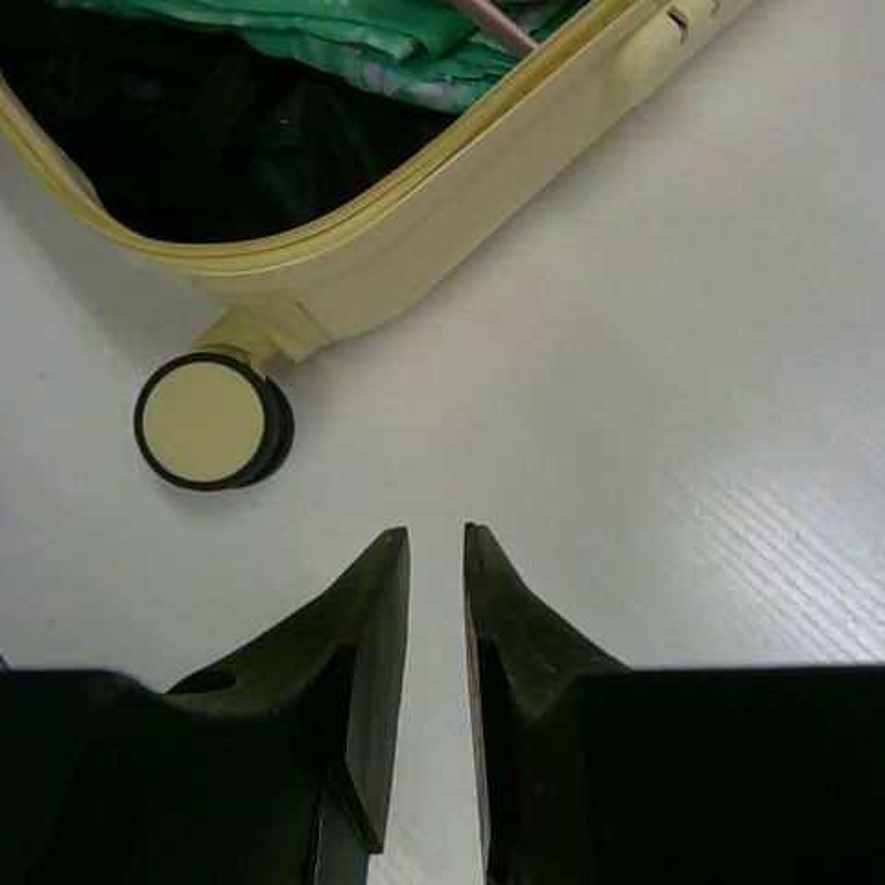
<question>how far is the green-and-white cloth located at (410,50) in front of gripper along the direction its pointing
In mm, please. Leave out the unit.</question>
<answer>242</answer>
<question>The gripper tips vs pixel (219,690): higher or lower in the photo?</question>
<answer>higher</answer>
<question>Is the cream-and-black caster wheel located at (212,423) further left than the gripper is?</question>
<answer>yes</answer>
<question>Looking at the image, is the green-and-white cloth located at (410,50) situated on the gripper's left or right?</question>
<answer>left</answer>
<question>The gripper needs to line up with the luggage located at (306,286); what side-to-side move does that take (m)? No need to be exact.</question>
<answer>left: 0.05</answer>
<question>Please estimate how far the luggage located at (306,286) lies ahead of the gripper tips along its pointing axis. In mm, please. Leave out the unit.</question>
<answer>117</answer>
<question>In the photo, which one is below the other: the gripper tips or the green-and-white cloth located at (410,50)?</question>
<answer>the gripper tips</answer>
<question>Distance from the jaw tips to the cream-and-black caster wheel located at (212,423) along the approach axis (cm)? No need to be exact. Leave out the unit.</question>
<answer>11</answer>
